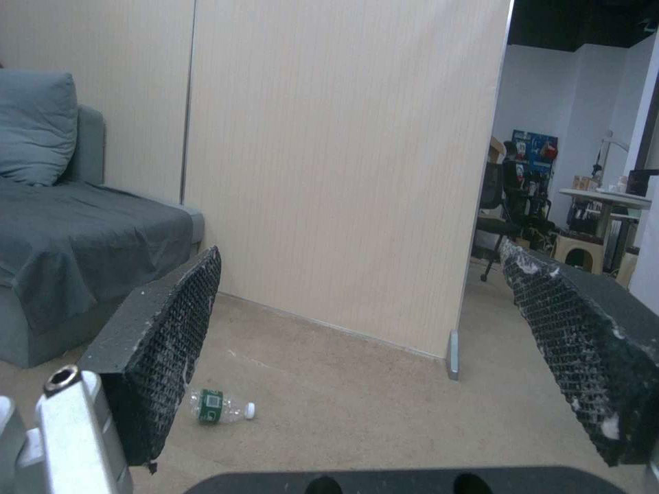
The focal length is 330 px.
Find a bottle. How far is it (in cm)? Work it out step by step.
Position in the image: (211, 407)
Endpoints: (190, 405), (255, 405)
Apparent size = 255 − 190 = 65 px
Actual size ≈ 16.1 cm
Distance from the camera = focal length × actual size ÷ apparent size = 330 × 16.1 ÷ 65 = 81.7 cm
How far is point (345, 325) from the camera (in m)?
1.40
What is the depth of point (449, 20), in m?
1.08
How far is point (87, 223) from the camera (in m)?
0.96
